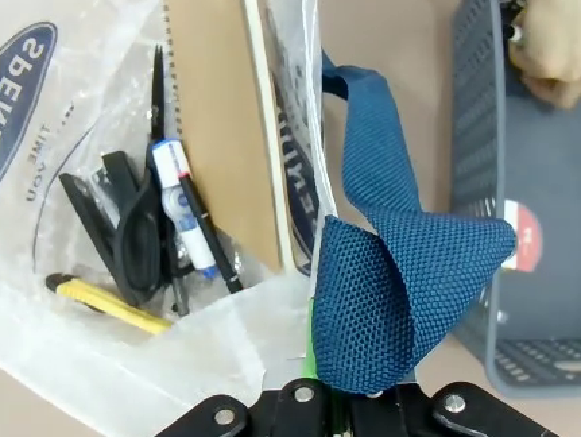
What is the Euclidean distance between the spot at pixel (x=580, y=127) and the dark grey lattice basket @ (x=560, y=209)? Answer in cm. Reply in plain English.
A string stretched from the spot at pixel (x=580, y=127) to the dark grey lattice basket @ (x=560, y=209) would measure 7.9 centimetres.

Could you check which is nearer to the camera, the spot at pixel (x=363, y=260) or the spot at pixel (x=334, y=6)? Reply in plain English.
Of the spot at pixel (x=363, y=260) and the spot at pixel (x=334, y=6), the one in front from the camera's view is the spot at pixel (x=363, y=260).

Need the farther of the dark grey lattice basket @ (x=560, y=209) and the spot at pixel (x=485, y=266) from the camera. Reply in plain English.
For the dark grey lattice basket @ (x=560, y=209) versus the spot at pixel (x=485, y=266), the deeper object is the dark grey lattice basket @ (x=560, y=209).

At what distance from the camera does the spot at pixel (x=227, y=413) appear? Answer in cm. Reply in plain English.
The depth of the spot at pixel (x=227, y=413) is 10.3 centimetres.

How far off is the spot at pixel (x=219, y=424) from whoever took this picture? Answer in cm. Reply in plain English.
The camera sees the spot at pixel (x=219, y=424) at a depth of 9.8 centimetres.

